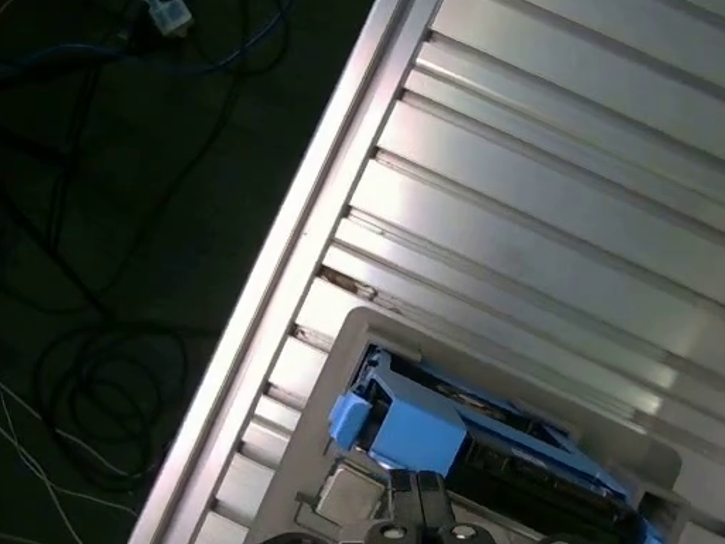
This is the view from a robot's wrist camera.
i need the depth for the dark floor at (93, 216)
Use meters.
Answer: 1.207 meters from the camera.
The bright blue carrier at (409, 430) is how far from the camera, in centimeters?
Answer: Maybe 18.1 centimeters.
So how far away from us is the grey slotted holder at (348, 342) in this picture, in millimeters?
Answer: That's 333 millimeters.
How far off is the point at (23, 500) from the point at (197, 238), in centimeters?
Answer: The distance is about 69.6 centimeters.
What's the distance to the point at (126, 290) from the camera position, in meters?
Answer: Maybe 1.202 meters.
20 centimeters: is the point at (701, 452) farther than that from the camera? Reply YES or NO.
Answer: YES
